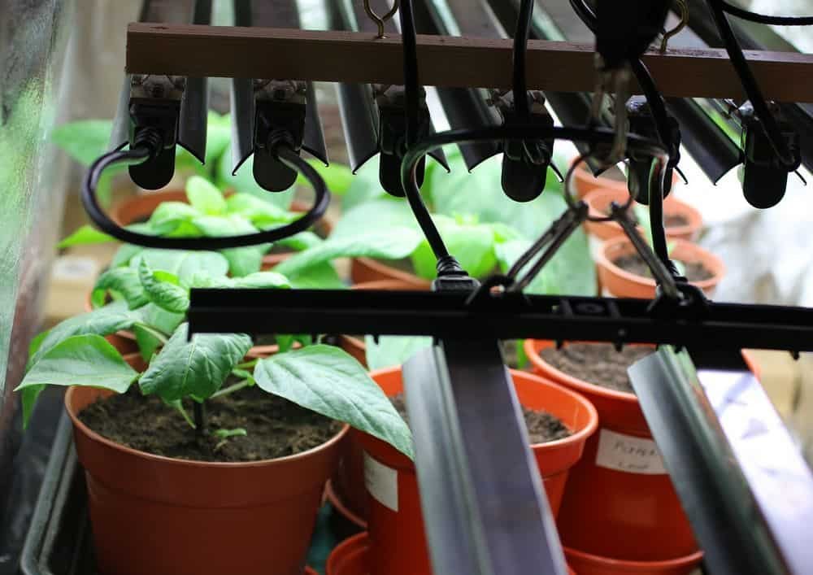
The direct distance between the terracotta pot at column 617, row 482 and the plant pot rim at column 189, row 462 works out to 0.305 meters.
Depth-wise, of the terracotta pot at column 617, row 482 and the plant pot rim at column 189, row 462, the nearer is the plant pot rim.
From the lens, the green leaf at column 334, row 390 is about 0.765 meters away.
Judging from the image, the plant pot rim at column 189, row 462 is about 0.148 meters long.
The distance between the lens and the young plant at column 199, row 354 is 0.757 meters.
